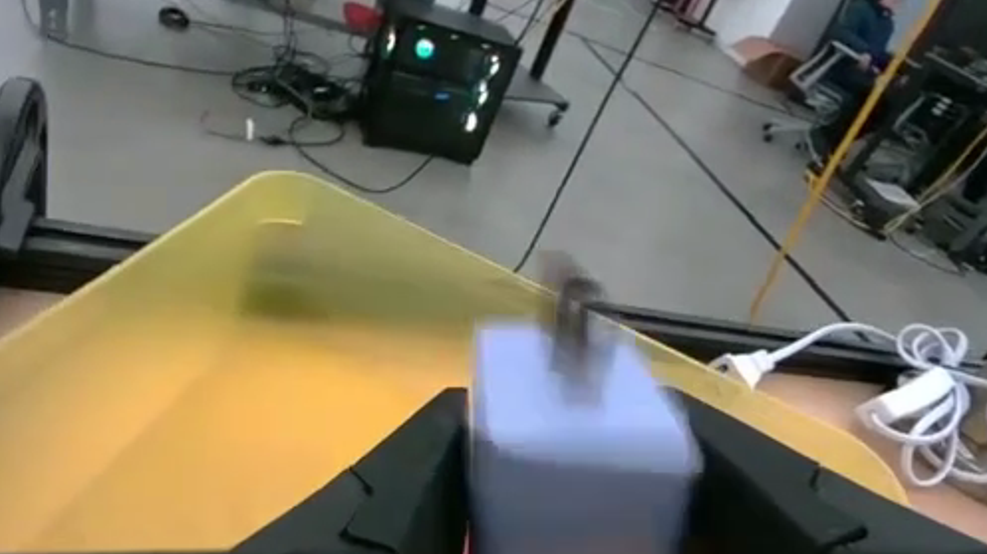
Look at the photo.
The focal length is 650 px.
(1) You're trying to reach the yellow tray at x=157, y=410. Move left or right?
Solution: left
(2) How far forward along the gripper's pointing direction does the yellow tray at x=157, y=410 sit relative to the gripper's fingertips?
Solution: 9.0cm
